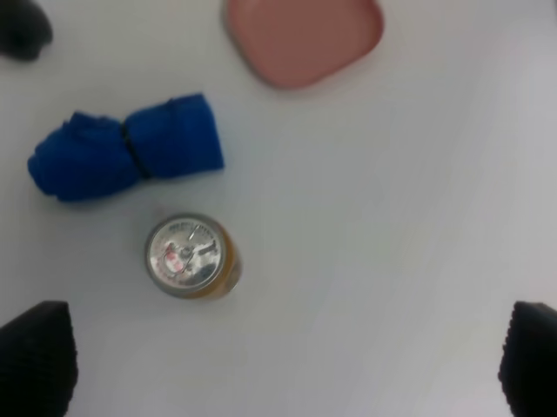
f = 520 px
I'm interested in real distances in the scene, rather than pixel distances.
- pixel (470, 254) / pixel (447, 201) distance: 0.050 metres
- pixel (353, 70) z distance from camera: 0.509 metres
- est. distance pixel (353, 70) to pixel (503, 101): 0.142 metres
- distance pixel (89, 366) to pixel (365, 307): 0.240 metres
